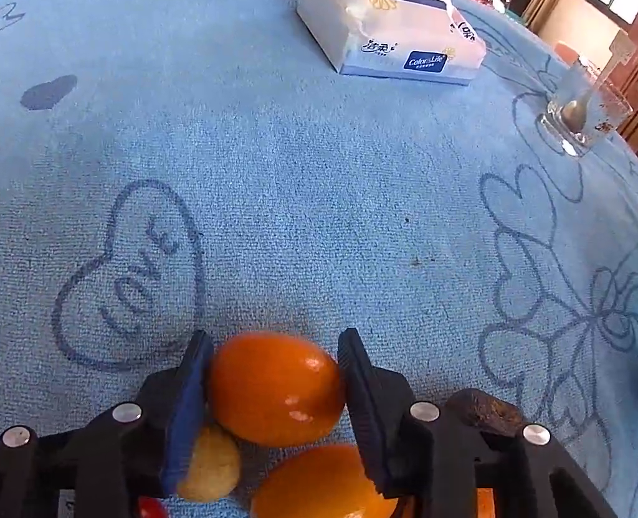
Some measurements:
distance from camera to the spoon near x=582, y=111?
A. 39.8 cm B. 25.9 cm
B
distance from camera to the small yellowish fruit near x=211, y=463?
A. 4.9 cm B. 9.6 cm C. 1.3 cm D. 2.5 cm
B
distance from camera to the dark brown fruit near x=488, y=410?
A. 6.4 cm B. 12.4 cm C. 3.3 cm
B
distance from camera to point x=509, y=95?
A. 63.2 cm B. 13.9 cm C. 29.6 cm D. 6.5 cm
C
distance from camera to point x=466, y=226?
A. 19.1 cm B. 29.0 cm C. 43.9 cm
A
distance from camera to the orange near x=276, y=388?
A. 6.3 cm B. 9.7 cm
B
